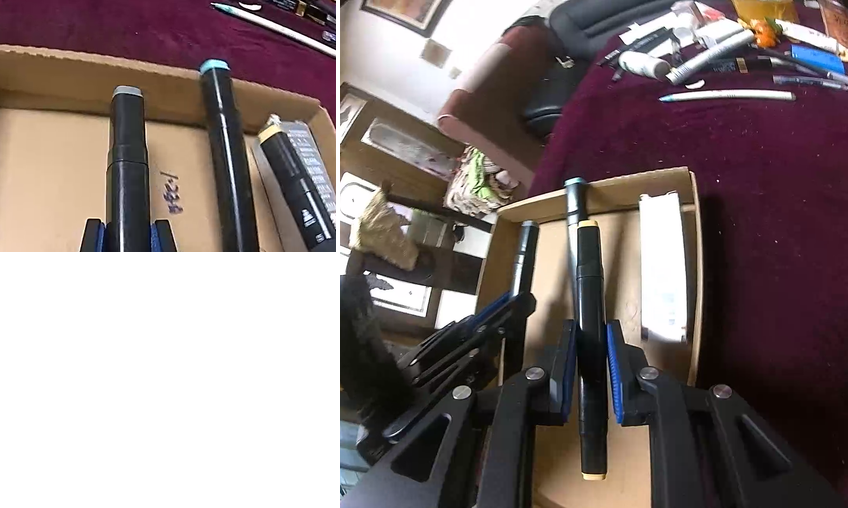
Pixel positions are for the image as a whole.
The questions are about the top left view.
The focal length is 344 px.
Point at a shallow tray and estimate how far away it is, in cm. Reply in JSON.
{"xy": [41, 73], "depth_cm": 15.8}
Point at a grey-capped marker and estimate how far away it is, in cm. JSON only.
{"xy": [128, 180], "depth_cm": 12.0}
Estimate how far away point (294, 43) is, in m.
0.284
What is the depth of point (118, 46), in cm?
22.8
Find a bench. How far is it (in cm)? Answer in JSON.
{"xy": [131, 0], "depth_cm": 26.0}
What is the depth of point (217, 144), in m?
0.152
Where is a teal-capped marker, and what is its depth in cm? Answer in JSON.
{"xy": [223, 168], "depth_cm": 14.7}
